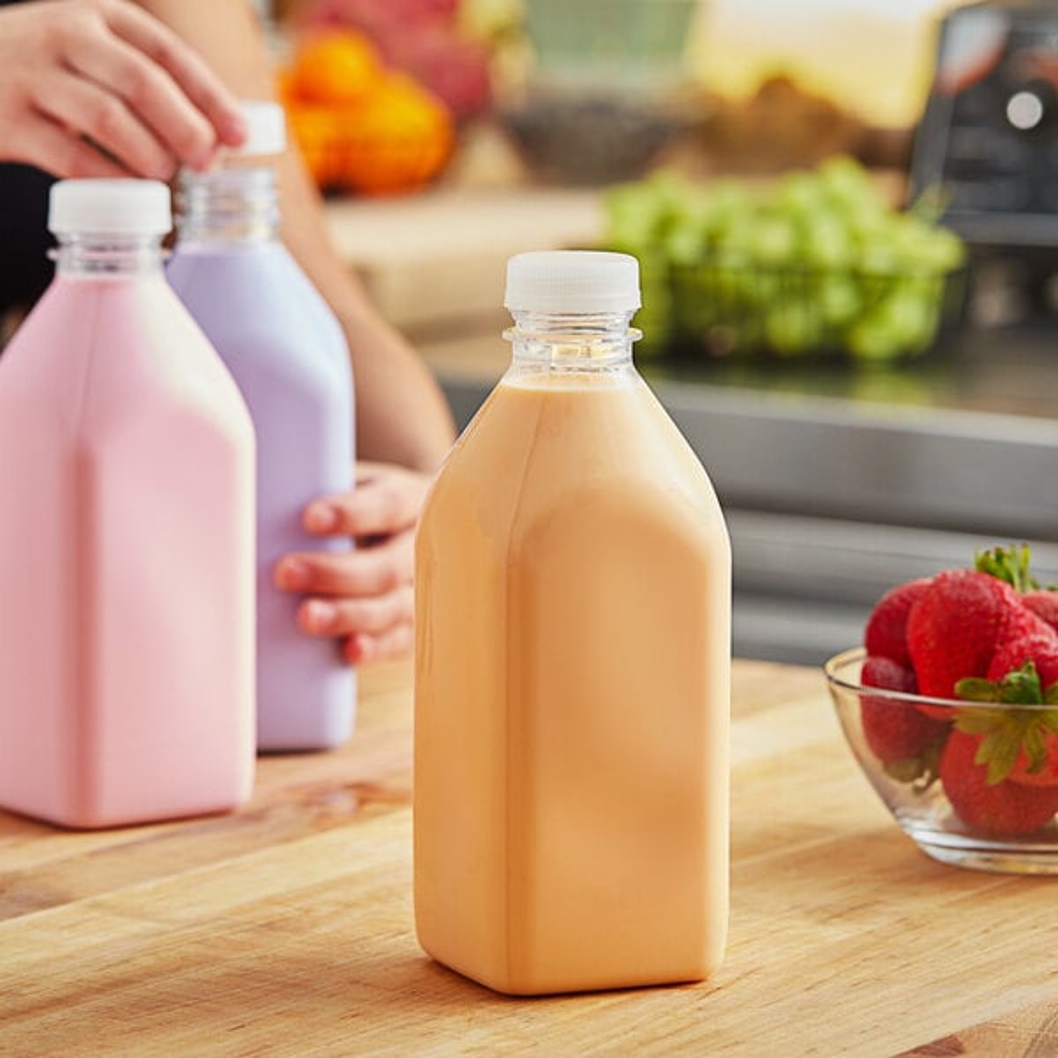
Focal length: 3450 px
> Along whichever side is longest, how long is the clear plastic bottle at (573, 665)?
20.5cm
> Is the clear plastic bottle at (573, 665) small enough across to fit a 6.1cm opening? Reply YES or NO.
NO
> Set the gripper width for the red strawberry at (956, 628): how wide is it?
2.9cm
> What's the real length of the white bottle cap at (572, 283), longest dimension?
3.6cm
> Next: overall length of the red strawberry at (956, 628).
4.5cm
